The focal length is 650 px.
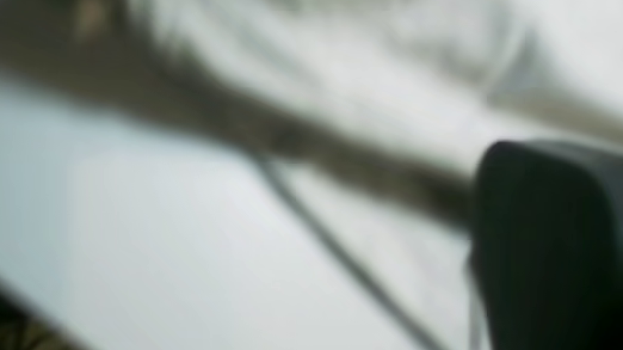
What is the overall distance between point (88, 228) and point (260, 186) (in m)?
0.069

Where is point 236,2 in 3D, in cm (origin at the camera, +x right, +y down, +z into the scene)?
(-3.2, -7.1, 27.1)

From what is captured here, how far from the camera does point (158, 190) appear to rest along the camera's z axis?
0.799 ft

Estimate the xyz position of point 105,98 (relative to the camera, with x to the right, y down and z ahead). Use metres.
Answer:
(-0.079, -0.029, 0.243)

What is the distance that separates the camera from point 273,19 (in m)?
0.276

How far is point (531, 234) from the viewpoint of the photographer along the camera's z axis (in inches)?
3.33

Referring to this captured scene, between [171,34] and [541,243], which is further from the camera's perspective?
[171,34]

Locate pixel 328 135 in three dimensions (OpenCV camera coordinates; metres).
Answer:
(0.006, -0.016, 0.275)

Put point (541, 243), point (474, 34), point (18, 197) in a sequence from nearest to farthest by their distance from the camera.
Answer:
point (541, 243), point (18, 197), point (474, 34)

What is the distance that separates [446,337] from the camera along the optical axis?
0.277 metres

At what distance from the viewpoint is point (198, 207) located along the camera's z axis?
9.77 inches

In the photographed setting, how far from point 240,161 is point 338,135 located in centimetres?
4.5

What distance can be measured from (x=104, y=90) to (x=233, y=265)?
8.4cm

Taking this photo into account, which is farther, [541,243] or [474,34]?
[474,34]

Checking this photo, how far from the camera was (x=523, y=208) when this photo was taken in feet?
0.285

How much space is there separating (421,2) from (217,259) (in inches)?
5.92

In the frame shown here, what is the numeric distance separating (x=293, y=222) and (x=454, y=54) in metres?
0.111

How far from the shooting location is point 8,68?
23.1cm

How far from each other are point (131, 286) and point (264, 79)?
0.327 feet

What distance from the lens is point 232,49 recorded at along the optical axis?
26.6 centimetres

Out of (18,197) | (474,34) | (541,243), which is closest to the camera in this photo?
(541,243)

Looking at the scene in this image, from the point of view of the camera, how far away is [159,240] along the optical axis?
9.43 inches

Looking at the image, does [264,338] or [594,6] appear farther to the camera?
[594,6]
